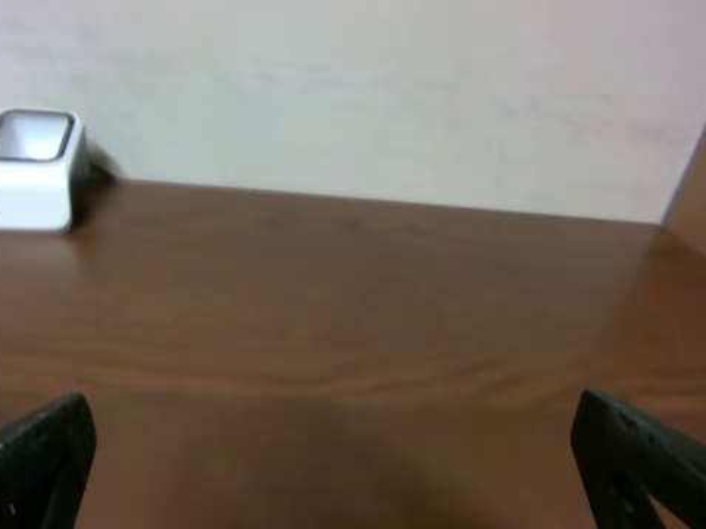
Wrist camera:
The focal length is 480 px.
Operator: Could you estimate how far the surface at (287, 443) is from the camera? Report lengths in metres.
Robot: 0.289m
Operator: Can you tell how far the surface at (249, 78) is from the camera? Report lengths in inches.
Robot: 21.0in
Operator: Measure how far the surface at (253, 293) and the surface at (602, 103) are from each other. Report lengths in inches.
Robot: 19.0in
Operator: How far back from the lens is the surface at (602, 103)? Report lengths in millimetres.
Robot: 593mm
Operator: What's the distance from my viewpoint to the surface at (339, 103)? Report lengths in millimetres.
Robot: 559mm
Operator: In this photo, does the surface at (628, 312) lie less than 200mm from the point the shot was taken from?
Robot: no
